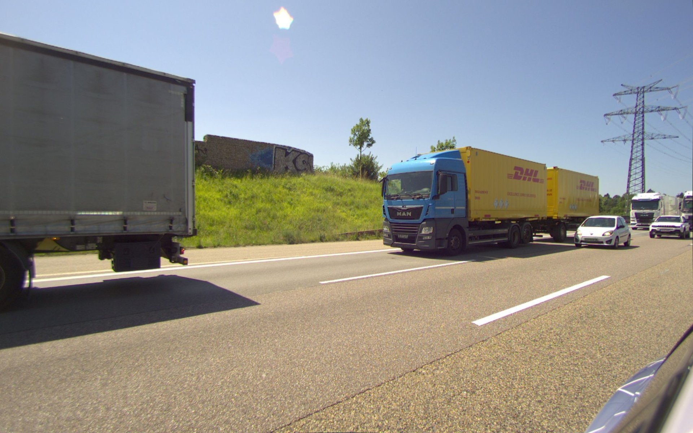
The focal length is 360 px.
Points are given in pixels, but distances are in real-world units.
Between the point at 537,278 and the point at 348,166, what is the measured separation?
3283 cm

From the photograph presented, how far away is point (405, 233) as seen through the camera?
13.0 meters

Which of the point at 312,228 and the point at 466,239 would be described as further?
the point at 312,228

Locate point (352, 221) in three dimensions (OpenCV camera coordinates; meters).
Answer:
(0.72, 0.60, 24.36)

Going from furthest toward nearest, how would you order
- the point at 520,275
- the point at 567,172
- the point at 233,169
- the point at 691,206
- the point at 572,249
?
1. the point at 691,206
2. the point at 233,169
3. the point at 567,172
4. the point at 572,249
5. the point at 520,275

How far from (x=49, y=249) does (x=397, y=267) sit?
294 inches

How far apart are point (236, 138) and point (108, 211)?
21.1 meters

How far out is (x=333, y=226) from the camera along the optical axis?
75.5ft

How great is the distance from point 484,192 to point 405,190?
121 inches

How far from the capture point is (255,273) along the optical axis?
881cm

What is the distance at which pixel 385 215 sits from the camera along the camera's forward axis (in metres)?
13.7

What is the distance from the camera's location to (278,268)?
9.70 meters

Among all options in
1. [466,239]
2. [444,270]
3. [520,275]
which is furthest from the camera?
[466,239]

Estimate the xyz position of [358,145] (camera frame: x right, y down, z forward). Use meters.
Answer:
(1.62, -6.39, 35.71)

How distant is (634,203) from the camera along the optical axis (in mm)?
37852

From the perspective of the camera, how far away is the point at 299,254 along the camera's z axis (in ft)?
41.8

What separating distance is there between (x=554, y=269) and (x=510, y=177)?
6.74 meters

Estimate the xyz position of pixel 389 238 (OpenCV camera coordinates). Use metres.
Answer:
(1.79, 0.95, 13.54)

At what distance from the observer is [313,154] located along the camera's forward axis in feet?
109

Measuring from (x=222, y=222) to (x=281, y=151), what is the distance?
1008 centimetres

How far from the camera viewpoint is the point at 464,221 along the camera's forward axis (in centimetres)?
1319

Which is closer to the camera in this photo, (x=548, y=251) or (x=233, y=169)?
(x=548, y=251)

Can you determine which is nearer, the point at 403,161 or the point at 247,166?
the point at 403,161
